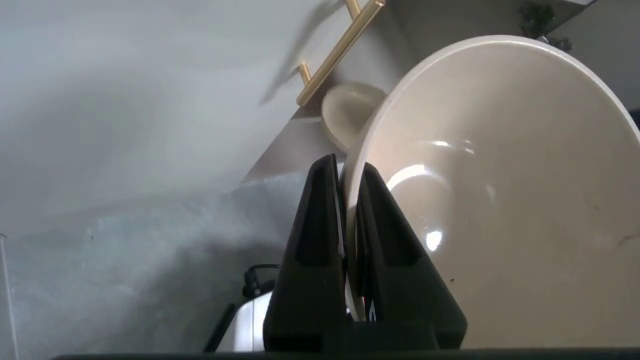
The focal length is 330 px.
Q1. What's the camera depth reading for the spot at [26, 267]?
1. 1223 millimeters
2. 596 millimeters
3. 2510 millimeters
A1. 2

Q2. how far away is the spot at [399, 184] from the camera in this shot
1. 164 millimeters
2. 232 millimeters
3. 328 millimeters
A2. 1

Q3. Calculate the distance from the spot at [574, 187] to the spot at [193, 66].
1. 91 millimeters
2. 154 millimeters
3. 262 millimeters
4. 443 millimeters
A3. 3

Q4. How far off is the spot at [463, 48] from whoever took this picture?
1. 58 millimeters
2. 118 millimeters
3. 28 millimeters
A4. 2

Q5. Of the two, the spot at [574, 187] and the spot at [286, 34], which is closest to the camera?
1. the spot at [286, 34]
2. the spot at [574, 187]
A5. 2

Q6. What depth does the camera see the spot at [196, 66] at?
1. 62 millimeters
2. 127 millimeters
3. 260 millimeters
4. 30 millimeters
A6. 3

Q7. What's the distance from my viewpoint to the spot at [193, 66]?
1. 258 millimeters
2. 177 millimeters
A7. 1

